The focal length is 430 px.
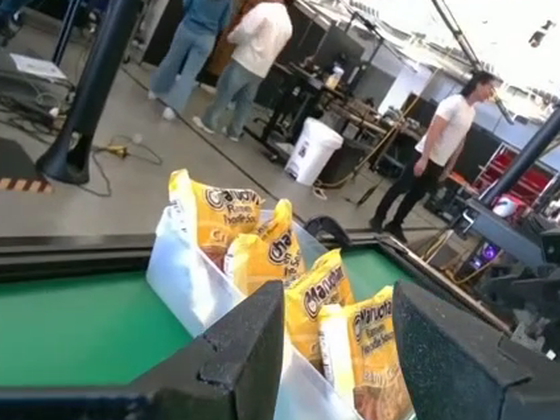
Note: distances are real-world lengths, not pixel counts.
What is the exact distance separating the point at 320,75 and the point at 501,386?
5226 mm

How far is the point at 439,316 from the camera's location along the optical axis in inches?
3.16

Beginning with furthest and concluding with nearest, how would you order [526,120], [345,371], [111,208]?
1. [526,120]
2. [111,208]
3. [345,371]

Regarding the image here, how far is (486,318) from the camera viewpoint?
719 mm

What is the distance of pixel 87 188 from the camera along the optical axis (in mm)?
2525

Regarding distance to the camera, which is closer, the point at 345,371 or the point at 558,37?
the point at 345,371

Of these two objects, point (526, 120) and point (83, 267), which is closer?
point (83, 267)

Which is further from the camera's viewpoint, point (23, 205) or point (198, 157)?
point (198, 157)

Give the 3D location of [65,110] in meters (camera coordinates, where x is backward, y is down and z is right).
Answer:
(-3.213, -0.726, -1.564)

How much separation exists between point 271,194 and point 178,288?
370.6 cm

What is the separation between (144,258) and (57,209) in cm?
203.7

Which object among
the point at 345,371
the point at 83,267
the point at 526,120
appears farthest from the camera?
the point at 526,120

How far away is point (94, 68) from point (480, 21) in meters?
4.29

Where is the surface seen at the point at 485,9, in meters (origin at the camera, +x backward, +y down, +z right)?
(-4.663, -2.211, 2.272)

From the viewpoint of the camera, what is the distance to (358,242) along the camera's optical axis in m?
0.77

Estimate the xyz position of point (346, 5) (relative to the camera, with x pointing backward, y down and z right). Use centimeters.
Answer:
(-527.5, -249.8, 82.3)

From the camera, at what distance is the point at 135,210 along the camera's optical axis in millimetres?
2554

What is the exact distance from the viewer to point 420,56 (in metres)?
5.22

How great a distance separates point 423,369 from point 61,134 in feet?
8.91

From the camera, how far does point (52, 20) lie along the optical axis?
178.67 inches

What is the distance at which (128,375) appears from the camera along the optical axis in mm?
295

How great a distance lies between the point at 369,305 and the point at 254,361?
295 mm

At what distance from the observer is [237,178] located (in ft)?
13.09
